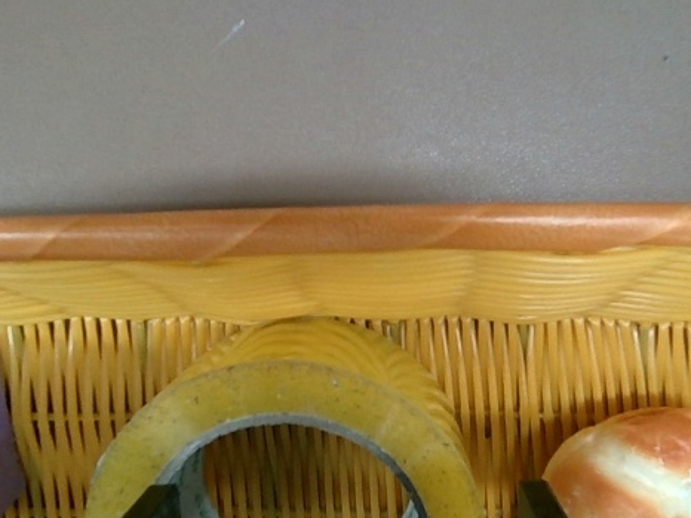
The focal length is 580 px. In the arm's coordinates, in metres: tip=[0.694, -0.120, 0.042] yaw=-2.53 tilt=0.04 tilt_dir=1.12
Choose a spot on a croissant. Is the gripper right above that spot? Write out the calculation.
Croissant: pixel (642, 483)
Where the gripper would land: (360, 436)
Gap right in the image ≈ 0.084 m
Gap up in the image ≈ 0.001 m
Image right, in the arm's axes = (cos(yaw), sin(yaw)) = (cos(-2.53), sin(-2.53)) = (-0.819, -0.574)
Image up, in the arm's axes = (-sin(yaw), cos(yaw)) = (0.574, -0.819)
Move = gap right * image right + gap up * image up = 0.084 * (-0.819, -0.574) + 0.001 * (0.574, -0.819) = (-0.068, -0.049) m
Target = tip + move = (0.694, -0.120) + (-0.068, -0.049) = (0.626, -0.169) m
Length of the move = sqrt((-0.068)^2 + (-0.049)^2) = 0.084 m
Lined up (within 0.02 m)? 0.084 >= 0.02, so no
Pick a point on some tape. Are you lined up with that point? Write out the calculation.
Tape: pixel (300, 494)
Where the gripper would land: (360, 436)
Gap right in the image ≈ -0.023 m
Gap up in the image ≈ -0.022 m
Image right, in the arm's axes = (cos(yaw), sin(yaw)) = (cos(-2.53), sin(-2.53)) = (-0.819, -0.574)
Image up, in the arm's axes = (-sin(yaw), cos(yaw)) = (0.574, -0.819)
Move = gap right * image right + gap up * image up = -0.023 * (-0.819, -0.574) + (-0.022) * (0.574, -0.819) = (0.006, 0.031) m
Target = tip + move = (0.694, -0.120) + (0.006, 0.031) = (0.700, -0.089) m
Length of the move = sqrt(0.006^2 + 0.031^2) = 0.032 m
Lined up (within 0.02 m)? 0.032 >= 0.02, so no
